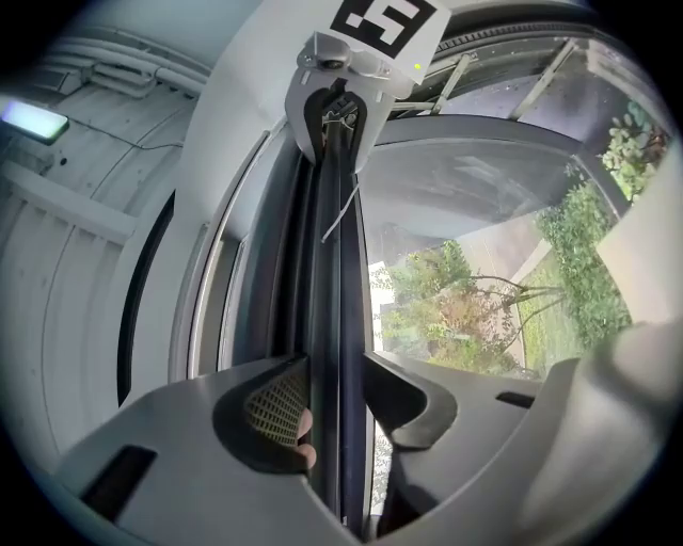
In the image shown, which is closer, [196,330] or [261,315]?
[261,315]

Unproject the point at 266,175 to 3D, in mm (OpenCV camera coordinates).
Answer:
(-215, -293, 414)

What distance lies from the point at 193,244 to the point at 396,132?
0.861m

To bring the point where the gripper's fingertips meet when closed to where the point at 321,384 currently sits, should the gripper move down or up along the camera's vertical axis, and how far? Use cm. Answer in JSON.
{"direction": "down", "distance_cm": 2.2}

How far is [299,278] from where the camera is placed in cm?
11.9

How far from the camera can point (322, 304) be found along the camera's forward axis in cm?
11.3

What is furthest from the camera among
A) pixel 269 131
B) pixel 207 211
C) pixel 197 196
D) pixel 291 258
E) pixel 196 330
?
pixel 207 211

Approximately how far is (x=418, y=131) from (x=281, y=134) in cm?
31.3

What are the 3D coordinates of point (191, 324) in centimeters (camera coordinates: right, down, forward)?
(-17.0, 5.9, 14.4)

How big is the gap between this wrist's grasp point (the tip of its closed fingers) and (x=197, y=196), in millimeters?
752

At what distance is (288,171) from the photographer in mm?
147

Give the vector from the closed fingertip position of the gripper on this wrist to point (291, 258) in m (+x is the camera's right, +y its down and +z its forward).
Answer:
(-0.045, -0.065, 0.014)

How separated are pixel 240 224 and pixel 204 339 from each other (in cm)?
51.3

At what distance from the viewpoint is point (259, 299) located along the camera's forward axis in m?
0.108

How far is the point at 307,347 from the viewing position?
104mm

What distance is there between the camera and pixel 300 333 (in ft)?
0.354

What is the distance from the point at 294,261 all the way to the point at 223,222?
165 millimetres

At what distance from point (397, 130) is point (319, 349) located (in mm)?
409

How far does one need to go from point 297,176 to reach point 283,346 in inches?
6.15

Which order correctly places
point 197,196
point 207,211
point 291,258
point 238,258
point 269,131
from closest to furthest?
point 291,258 → point 269,131 → point 197,196 → point 207,211 → point 238,258

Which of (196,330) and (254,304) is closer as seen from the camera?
(254,304)

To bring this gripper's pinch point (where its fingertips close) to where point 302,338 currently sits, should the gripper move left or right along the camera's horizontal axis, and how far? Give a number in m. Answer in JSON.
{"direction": "left", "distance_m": 0.033}

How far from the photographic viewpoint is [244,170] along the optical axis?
242mm

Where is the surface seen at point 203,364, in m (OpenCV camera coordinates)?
(-0.552, 0.371, 0.491)

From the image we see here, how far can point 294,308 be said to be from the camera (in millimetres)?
112

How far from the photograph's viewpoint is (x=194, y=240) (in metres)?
0.594

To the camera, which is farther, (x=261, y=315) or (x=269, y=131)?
(x=269, y=131)
